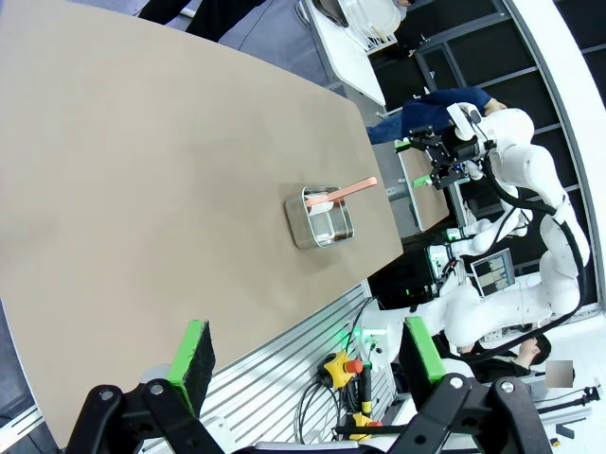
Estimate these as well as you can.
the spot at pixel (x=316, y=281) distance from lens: 714 millimeters
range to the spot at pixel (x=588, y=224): 3335 millimeters
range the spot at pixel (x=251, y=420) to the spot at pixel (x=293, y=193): 494 millimeters
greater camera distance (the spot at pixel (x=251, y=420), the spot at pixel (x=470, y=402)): The spot at pixel (x=251, y=420)
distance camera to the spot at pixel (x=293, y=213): 669 millimeters
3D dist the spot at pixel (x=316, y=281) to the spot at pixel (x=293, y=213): 155 millimeters
